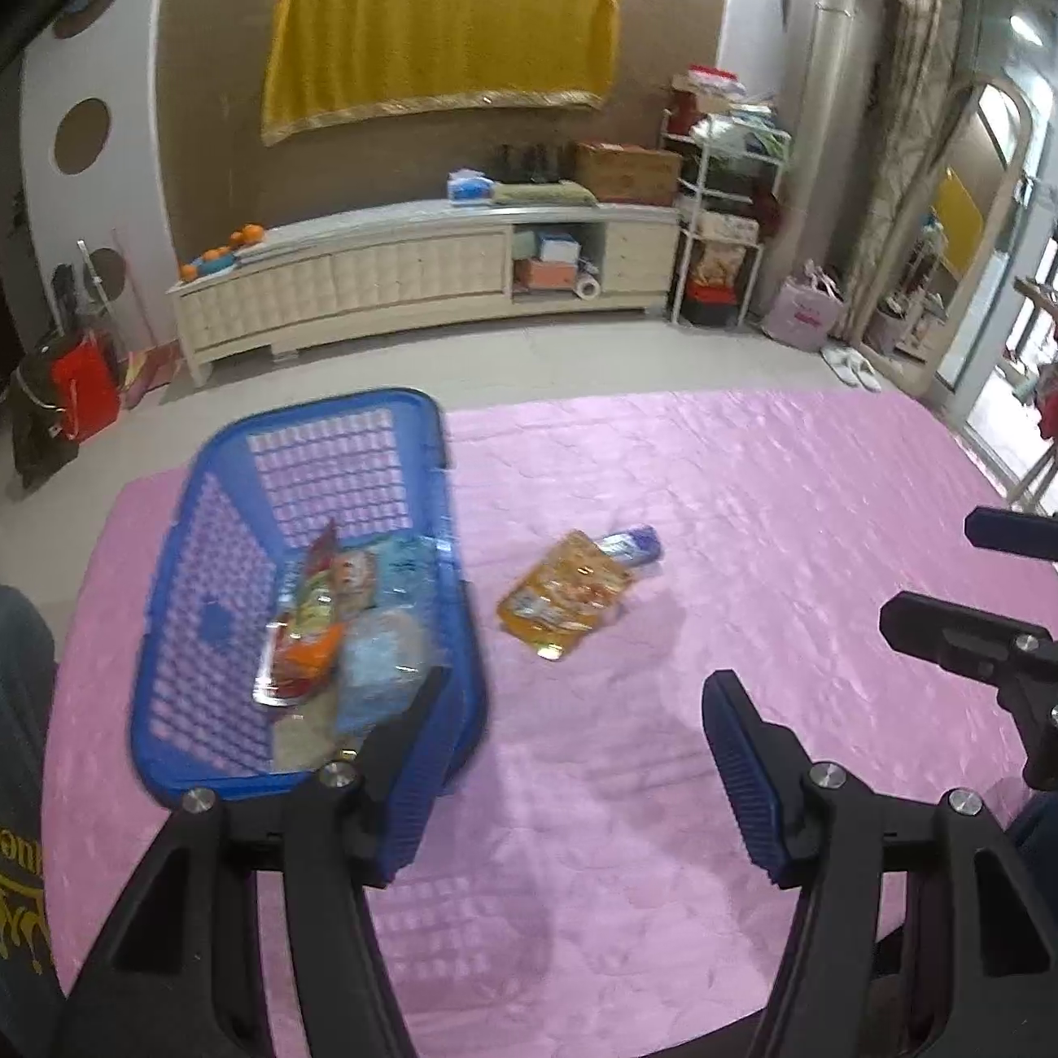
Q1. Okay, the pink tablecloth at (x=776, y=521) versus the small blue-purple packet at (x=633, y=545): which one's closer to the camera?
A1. the small blue-purple packet

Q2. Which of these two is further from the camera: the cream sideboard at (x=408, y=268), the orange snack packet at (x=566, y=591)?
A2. the cream sideboard

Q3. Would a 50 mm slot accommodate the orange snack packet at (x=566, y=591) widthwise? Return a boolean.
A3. false

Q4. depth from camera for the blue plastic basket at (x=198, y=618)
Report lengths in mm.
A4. 229 mm

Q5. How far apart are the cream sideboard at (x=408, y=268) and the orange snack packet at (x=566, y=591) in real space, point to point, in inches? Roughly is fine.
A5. 54 in

